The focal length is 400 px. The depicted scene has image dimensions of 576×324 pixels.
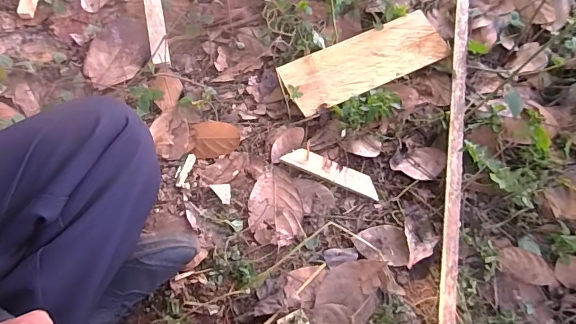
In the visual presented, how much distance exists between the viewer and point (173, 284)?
0.563m

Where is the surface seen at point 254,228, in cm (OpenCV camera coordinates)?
(-5.2, 9.9, 60.4)

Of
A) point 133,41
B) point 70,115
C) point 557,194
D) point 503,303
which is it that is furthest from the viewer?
point 133,41

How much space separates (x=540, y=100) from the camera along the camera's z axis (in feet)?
2.393

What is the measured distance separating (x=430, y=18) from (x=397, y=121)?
26.0 centimetres

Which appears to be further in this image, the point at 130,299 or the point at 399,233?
the point at 399,233

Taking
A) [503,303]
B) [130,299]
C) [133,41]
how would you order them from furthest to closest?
[133,41] → [503,303] → [130,299]

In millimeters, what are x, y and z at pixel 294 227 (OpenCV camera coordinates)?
(9, 98, 602)

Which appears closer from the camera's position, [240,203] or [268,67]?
[240,203]

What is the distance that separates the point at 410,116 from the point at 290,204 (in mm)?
256

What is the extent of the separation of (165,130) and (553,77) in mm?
710

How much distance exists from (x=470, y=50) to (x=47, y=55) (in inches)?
30.19

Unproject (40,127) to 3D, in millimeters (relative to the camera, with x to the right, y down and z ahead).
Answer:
(-261, -36, 407)

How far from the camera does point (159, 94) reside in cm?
66.7

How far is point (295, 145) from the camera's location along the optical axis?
666 millimetres

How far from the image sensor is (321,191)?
0.634m

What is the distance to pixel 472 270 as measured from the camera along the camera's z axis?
0.591 metres

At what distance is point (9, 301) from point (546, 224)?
0.702m

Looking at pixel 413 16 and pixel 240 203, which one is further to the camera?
pixel 413 16

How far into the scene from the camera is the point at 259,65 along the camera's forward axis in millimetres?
731

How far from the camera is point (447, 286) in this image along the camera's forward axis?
0.554m

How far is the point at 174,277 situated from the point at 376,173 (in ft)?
1.144

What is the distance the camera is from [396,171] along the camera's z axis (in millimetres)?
651
